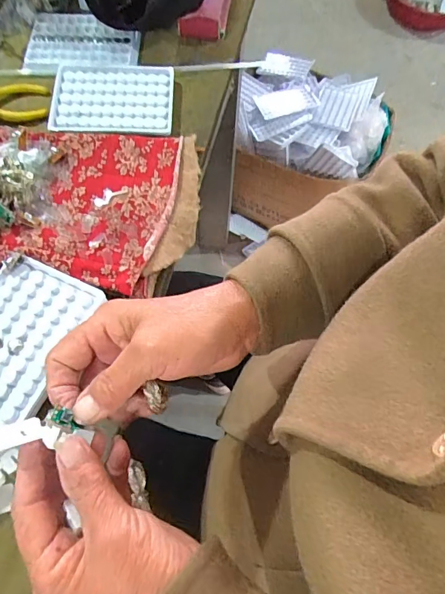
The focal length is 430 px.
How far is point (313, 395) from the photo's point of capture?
0.718ft

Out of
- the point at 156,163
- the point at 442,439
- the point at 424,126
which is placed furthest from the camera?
the point at 424,126

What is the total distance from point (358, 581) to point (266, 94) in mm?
1039

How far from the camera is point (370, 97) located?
38.16 inches

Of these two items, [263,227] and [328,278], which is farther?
[263,227]

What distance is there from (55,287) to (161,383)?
0.176 m

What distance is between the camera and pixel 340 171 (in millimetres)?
937

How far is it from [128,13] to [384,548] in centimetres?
54.9

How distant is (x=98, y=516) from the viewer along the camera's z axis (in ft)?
0.712

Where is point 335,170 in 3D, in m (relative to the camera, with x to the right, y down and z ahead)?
(0.248, -0.277, 0.937)

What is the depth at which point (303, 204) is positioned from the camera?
1.070 m

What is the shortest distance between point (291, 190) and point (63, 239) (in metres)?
0.740

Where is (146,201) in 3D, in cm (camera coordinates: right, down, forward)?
(-7.4, -9.3, 41.4)

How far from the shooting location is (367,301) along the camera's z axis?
0.243 metres

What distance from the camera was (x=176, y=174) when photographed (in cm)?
42.0

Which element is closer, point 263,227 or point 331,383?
point 331,383

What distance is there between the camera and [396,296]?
0.222 m

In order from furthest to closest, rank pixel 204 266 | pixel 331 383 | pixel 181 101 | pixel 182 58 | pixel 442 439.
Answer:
pixel 204 266 → pixel 182 58 → pixel 181 101 → pixel 331 383 → pixel 442 439

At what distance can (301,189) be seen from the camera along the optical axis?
1017 millimetres

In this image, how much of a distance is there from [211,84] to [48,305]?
1.029ft

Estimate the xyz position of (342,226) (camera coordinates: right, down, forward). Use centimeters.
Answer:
(7.7, -4.5, 27.4)

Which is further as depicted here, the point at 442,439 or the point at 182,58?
the point at 182,58

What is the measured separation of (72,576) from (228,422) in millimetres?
221
